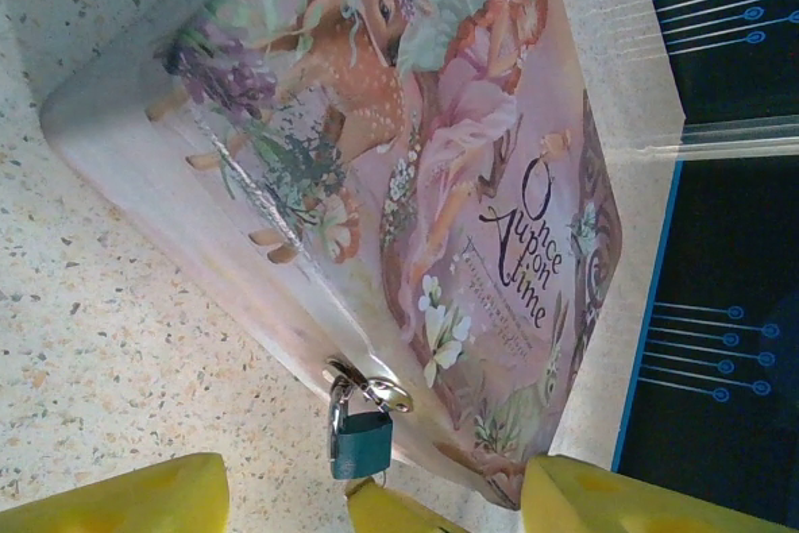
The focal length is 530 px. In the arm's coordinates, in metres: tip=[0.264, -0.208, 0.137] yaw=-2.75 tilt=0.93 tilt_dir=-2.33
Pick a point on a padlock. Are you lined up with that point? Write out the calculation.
Padlock: pixel (359, 437)
Spot straight below the gripper: (84, 358)
Gap right in the picture ≈ 0.077 m
Gap up in the picture ≈ -0.037 m
Picture right, in the arm's axes = (cos(yaw), sin(yaw)) = (cos(-2.75), sin(-2.75)) = (-0.924, -0.382)
Picture up, in the arm's axes = (-sin(yaw), cos(yaw)) = (0.382, -0.924)
Move = gap right × picture right + gap up × picture up = 0.077 × (-0.924, -0.382) + (-0.037) × (0.382, -0.924) = (-0.085, 0.005) m
New position = tip + move = (0.264, -0.208) + (-0.085, 0.005) = (0.179, -0.203) m
Distance to move = √((-0.085)² + 0.005²) = 0.085 m
Lined up (within 0.02 m)? 0.085 ≥ 0.02, so no
